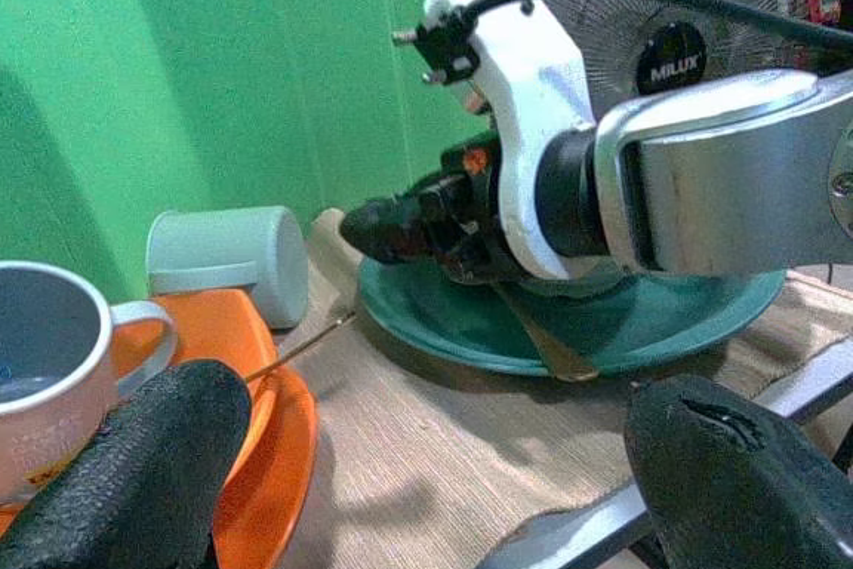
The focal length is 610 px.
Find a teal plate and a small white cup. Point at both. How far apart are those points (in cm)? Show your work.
Teal plate: pixel (653, 319), depth ≈ 31.0 cm
Small white cup: pixel (249, 249), depth ≈ 33.6 cm
Offset across the image ≈ 21.7 cm
Depth offset = 33.6 − 31.0 = 2.6 cm
Distance = √(offset across the image² + depth offset²) = √(21.7² + 2.6²) = 21.9 cm
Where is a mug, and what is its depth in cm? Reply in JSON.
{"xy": [12, 386], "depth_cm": 28.1}
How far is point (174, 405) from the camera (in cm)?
7.6
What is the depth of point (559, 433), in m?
0.27
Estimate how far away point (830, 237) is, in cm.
15.7
